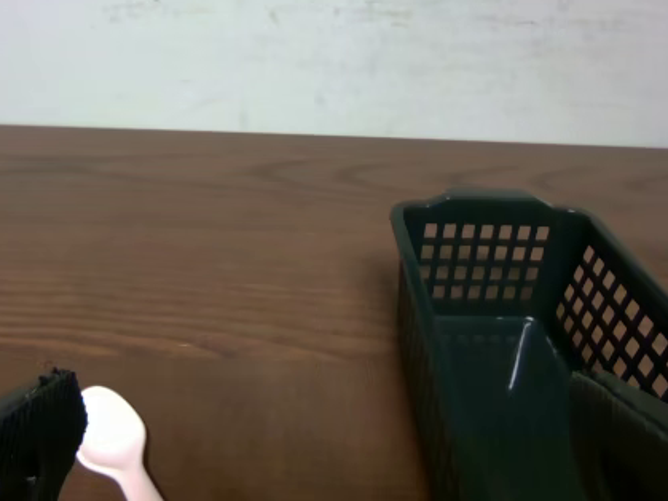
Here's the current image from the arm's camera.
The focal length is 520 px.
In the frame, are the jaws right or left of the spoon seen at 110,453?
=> right
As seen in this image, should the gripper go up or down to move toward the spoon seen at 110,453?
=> down
